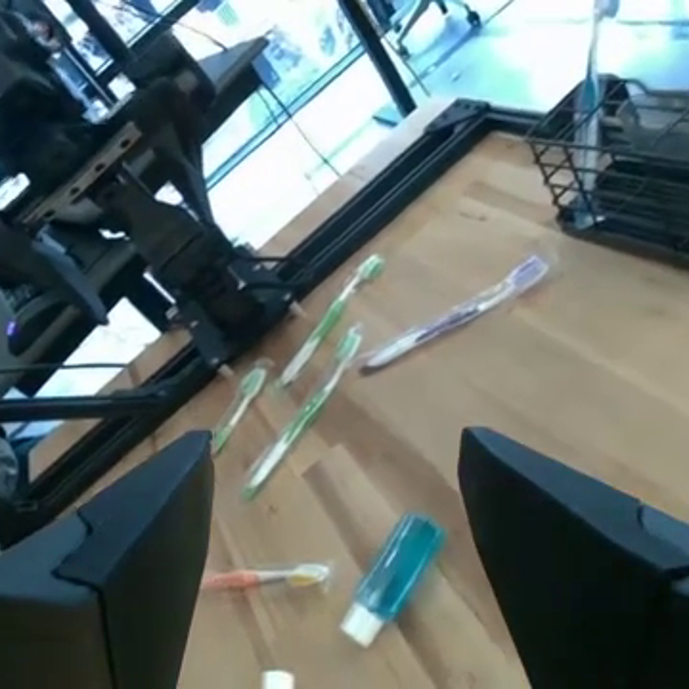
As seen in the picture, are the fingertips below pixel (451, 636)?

no

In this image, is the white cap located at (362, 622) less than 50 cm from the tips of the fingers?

yes

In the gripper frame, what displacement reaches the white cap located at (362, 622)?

3.7 cm right, 25.0 cm down and 21.2 cm forward

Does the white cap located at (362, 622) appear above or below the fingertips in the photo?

below

